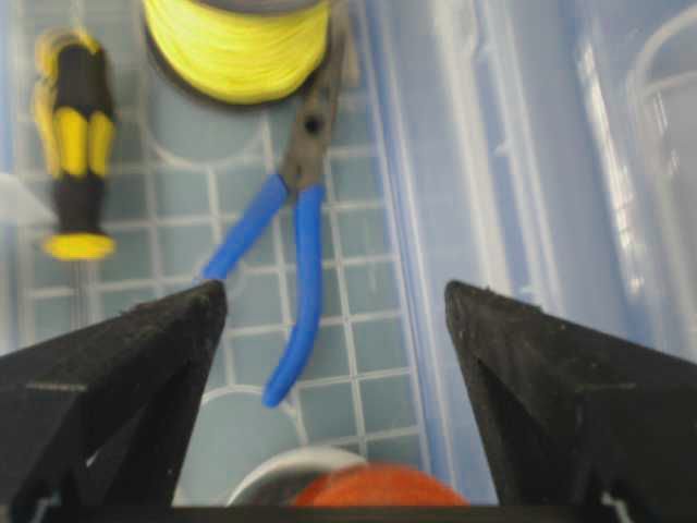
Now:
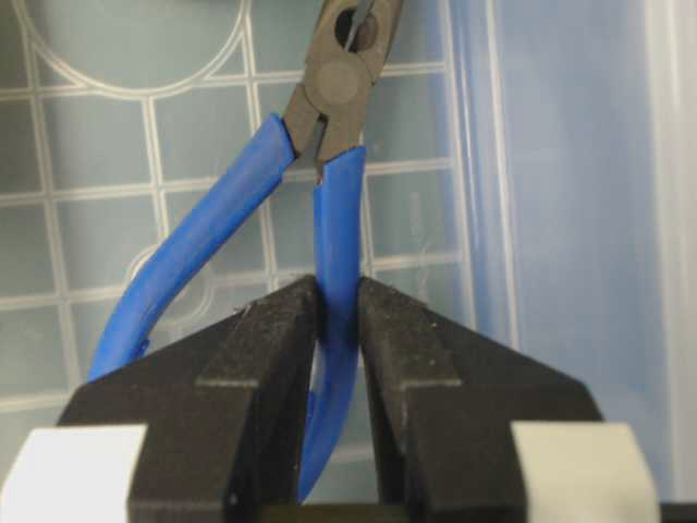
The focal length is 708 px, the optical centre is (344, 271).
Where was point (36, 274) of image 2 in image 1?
[143, 268]
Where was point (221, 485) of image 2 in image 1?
on the gripper
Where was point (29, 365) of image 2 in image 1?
hidden
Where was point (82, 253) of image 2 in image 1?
[170, 255]
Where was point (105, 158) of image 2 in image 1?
[185, 202]
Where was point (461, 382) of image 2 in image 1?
on the gripper
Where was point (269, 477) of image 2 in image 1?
on the gripper
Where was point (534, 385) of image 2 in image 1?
on the gripper
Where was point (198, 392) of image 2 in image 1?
on the gripper
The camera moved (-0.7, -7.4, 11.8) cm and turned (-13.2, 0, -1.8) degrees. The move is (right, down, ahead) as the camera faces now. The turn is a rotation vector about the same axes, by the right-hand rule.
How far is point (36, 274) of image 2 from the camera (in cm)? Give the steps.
Match in image 1: (143, 268)
Lens distortion: small
Corrected for the turn = (143, 268) rotated by (13.2, 0, 1.8) degrees = (140, 95)
Shift in y = 95 − 274 = -179 px
Pixels from centre = 95 − 271 = -176 px
Depth = (focal length × move down − pixels from centre × move ahead) ÷ shift = (708 × (-7.4) − (-176) × 11.8) ÷ (-179) = (-5239.2 − (-2076.8)) ÷ (-179) = -3162.4 ÷ (-179) = 17.7 cm
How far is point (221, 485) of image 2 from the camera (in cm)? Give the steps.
Match in image 1: it moves with the camera, so can't triangulate
Depth by eye ≈ 7.8 cm
